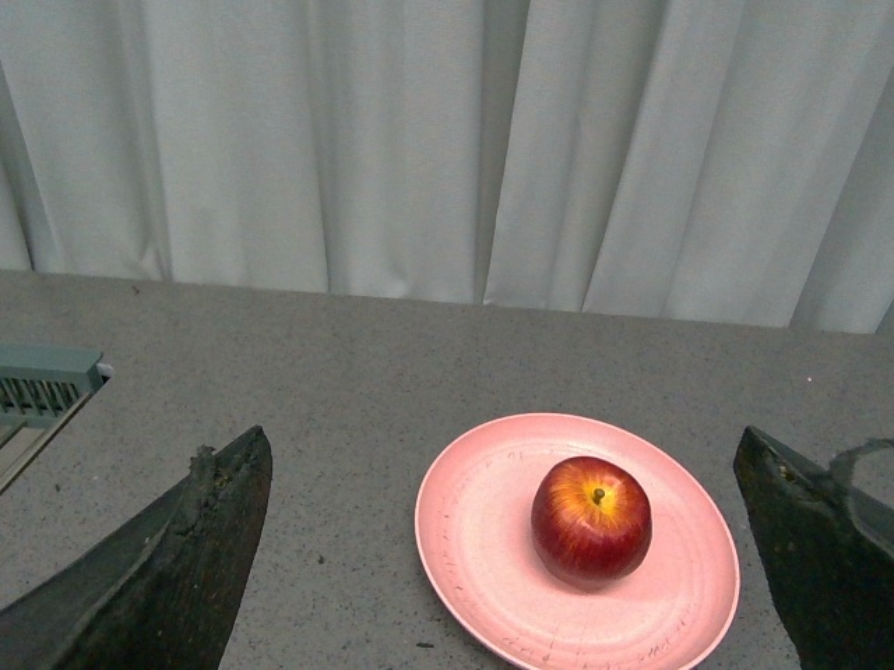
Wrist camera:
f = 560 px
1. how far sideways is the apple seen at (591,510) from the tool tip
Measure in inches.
Right: 3.2 in.
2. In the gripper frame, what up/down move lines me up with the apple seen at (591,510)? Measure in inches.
Down: 7.8 in.
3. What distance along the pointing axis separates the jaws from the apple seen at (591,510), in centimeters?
Approximately 17.0 cm.
